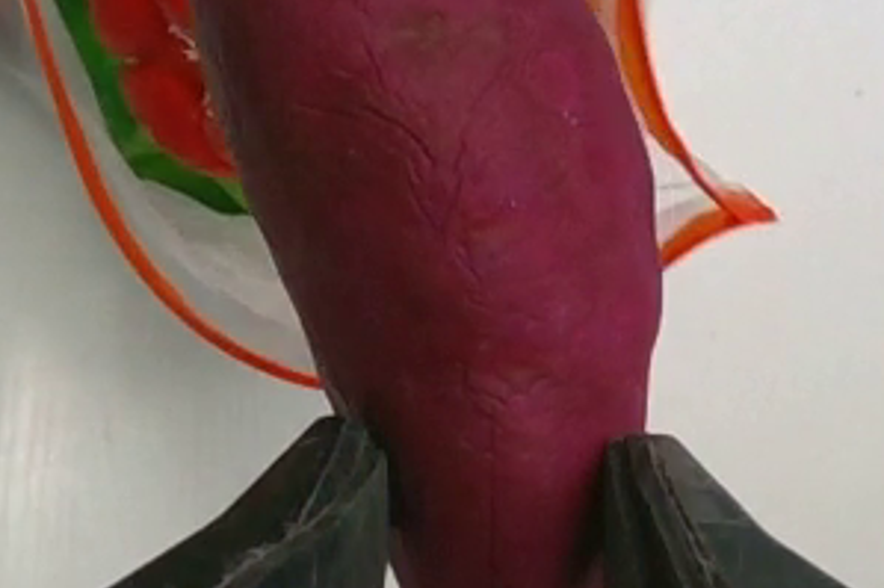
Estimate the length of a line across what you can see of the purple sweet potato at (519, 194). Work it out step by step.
Physical size ~ 4.3 cm
Edges: (288, 287), (645, 145)
Size in the image = sqrt((645 - 288)**2 + (287 - 145)**2) = 384 px
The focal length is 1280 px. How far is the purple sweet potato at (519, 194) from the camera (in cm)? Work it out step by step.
Depth = focal length * physical size / size in the image = 1280 * 4.3 / 384 = 14.3 cm
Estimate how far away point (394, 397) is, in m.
0.14
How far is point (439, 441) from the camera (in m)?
0.14
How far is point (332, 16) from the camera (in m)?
0.13
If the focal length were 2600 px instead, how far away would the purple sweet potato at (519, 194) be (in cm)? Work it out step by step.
Depth = focal length * physical size / size in the image = 2600 * 4.3 / 384 = 29.1 cm
